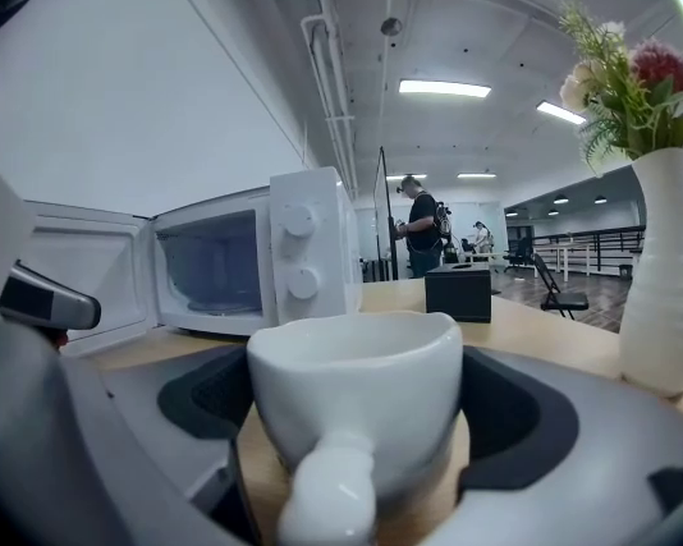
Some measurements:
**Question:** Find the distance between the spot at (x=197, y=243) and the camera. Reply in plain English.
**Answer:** Looking through the camera, the spot at (x=197, y=243) is about 47.2 centimeters away.

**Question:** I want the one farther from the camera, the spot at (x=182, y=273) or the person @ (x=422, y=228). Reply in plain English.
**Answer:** Between the person @ (x=422, y=228) and the spot at (x=182, y=273), the one that lies farther from the camera is the person @ (x=422, y=228).

